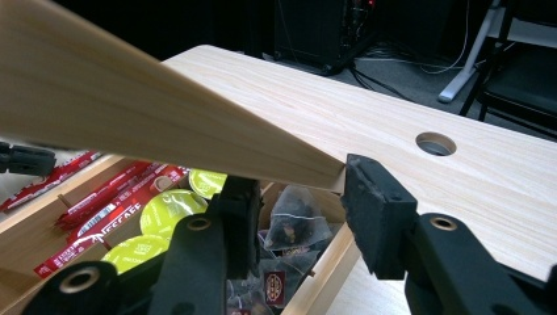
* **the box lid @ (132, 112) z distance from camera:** 4 cm
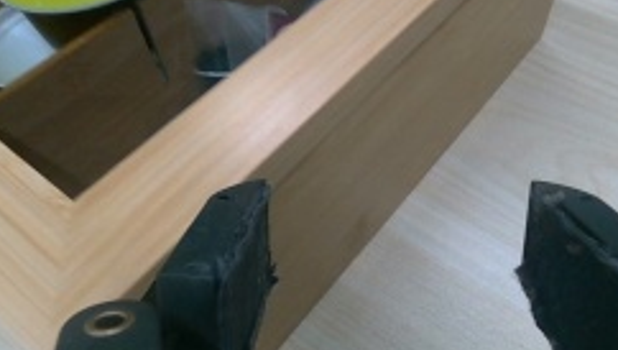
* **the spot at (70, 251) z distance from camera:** 11 cm
